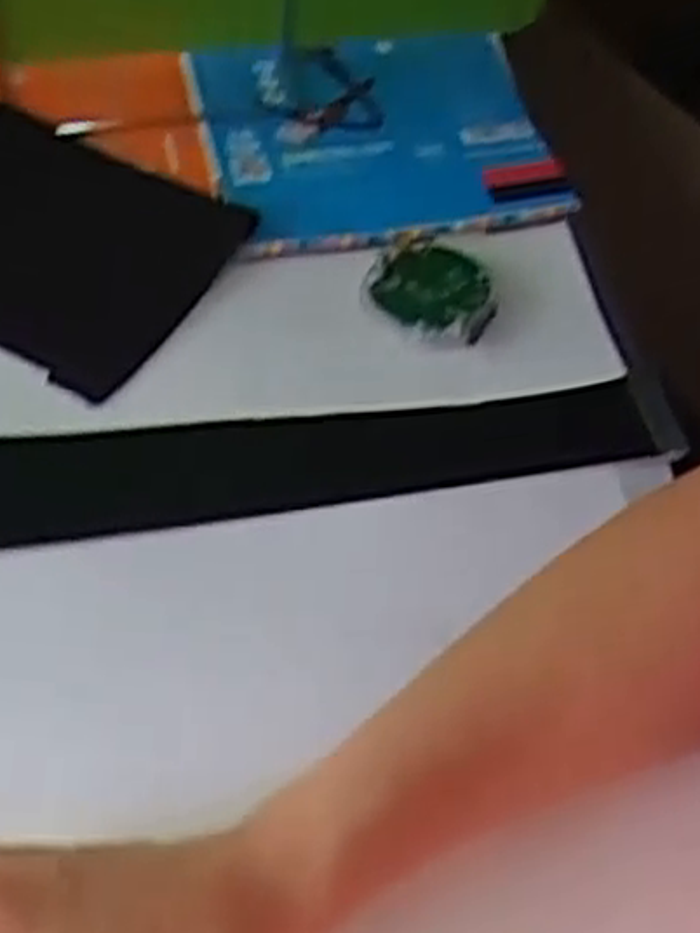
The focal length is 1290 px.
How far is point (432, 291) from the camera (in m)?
0.563
